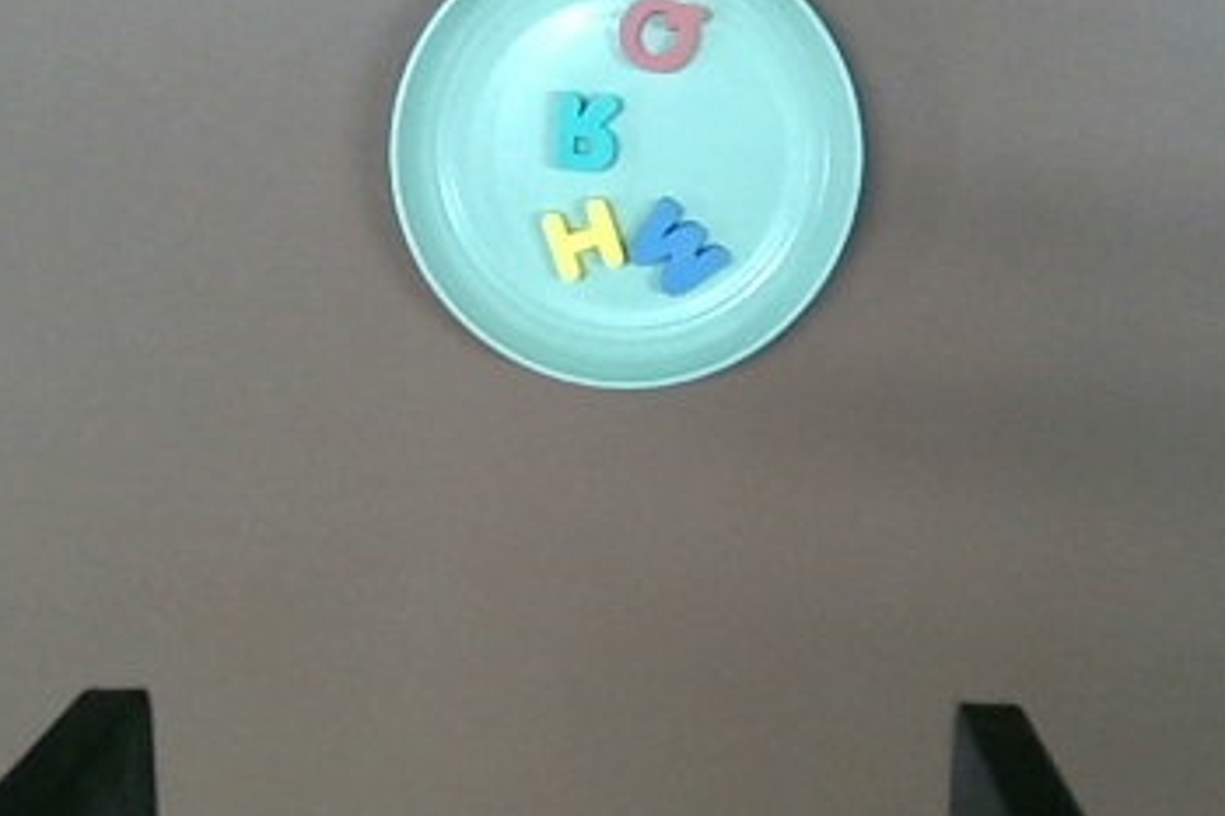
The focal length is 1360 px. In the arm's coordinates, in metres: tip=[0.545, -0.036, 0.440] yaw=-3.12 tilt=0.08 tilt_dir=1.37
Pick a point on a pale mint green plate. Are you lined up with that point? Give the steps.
Pale mint green plate: pixel (750, 134)
Going straight down, the gripper lands at: (634, 237)
Offset right in the picture ≈ 0.052 m
Offset up in the picture ≈ 0.044 m
Picture right, in the arm's axes = (cos(yaw), sin(yaw)) = (cos(-3.12), sin(-3.12)) = (-1.000, -0.022)
Picture up, in the arm's axes = (-sin(yaw), cos(yaw)) = (0.022, -1.000)
Move = offset right · picture right + offset up · picture up = 0.052 · (-1.000, -0.022) + 0.044 · (0.022, -1.000) = (-0.051, -0.045) m
Goal = tip + move = (0.545, -0.036) + (-0.051, -0.045) = (0.494, -0.081) m
Length of the move = √((-0.051)² + (-0.045)²) = 0.068 m
Lined up (within 0.02 m)? 0.068 ≥ 0.02, so no
